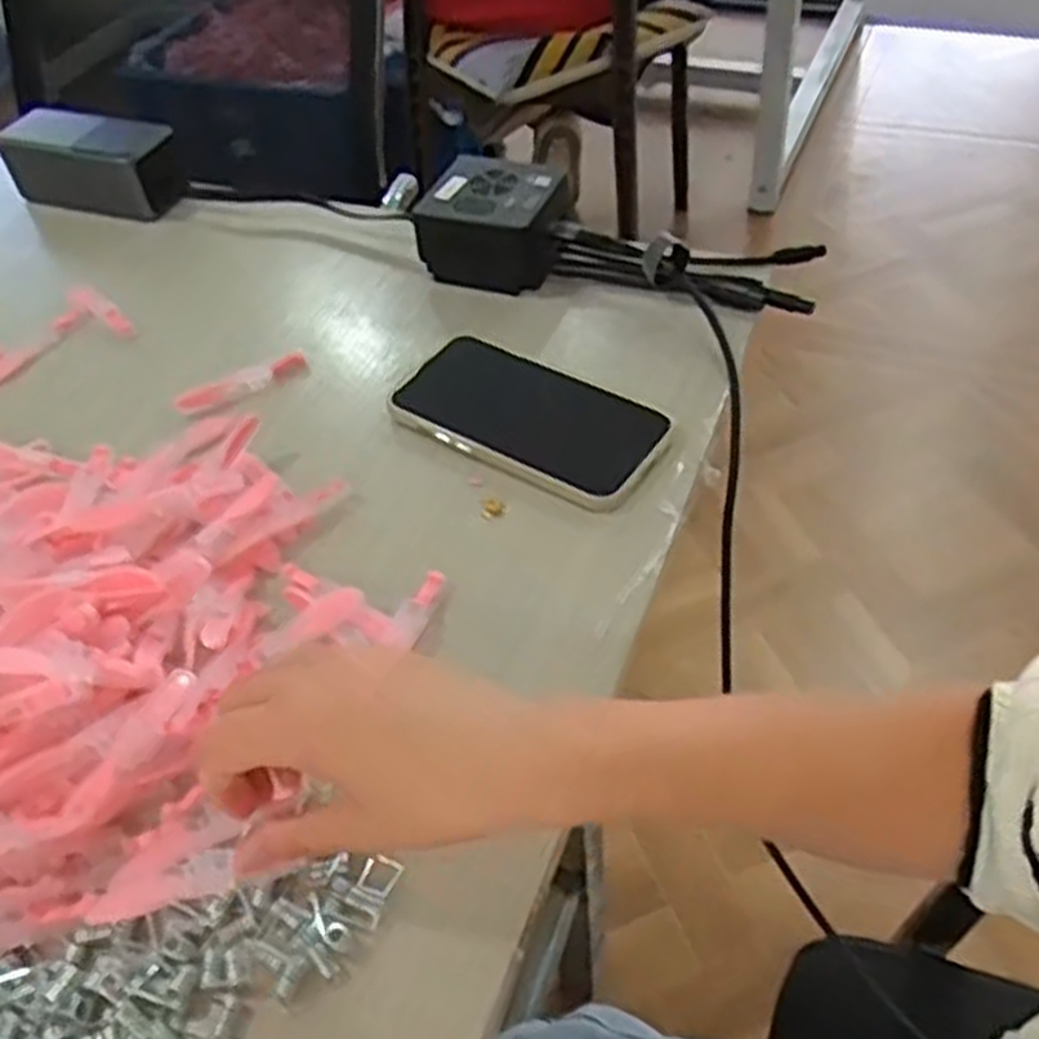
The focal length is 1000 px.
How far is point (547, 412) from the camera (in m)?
0.531
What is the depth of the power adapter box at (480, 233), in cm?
61.8
